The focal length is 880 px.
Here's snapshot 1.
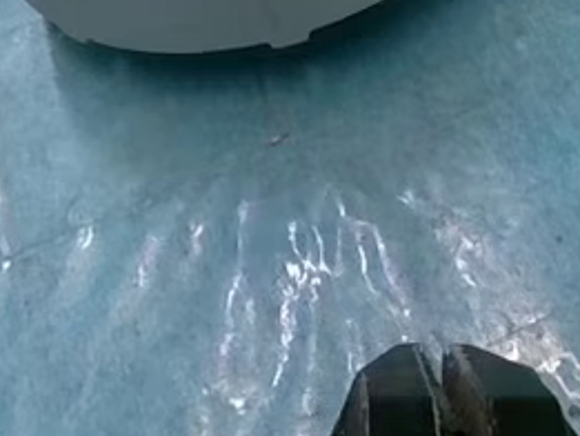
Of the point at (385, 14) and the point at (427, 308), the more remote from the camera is the point at (385, 14).
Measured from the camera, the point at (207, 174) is thirteen centimetres away.
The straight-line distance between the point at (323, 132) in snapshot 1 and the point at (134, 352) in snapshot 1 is four centimetres.
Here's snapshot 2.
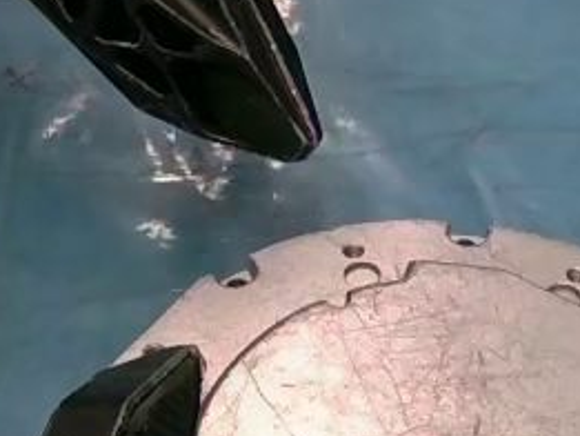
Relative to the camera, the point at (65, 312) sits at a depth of fifteen centimetres.
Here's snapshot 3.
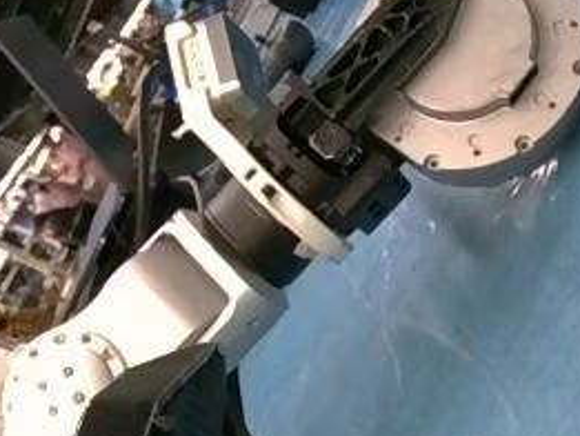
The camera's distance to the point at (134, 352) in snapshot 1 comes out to eleven centimetres.
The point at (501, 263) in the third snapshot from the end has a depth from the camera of eleven centimetres.
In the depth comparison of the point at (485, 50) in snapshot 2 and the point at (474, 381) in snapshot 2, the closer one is the point at (474, 381) in snapshot 2.
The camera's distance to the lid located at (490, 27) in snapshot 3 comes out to twenty-nine centimetres.
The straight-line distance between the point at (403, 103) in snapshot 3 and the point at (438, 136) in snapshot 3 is two centimetres.
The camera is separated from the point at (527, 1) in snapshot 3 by thirty centimetres.
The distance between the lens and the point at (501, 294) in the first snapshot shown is eleven centimetres.
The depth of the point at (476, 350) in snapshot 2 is ten centimetres.
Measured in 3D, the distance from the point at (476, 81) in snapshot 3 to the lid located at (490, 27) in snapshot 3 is two centimetres.
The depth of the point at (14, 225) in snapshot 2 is seventeen centimetres.
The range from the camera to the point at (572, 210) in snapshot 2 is seventeen centimetres.
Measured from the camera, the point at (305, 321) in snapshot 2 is ten centimetres away.
